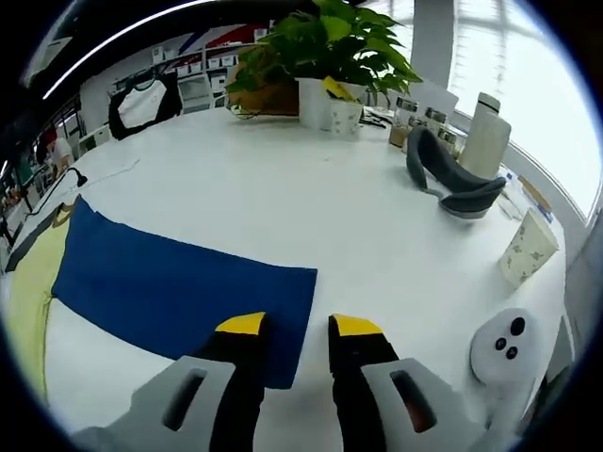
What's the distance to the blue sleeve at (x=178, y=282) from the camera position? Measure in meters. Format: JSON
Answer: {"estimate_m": 0.131}
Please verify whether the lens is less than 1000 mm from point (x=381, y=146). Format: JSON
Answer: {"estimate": true}
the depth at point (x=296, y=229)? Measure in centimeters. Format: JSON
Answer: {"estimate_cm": 18.5}
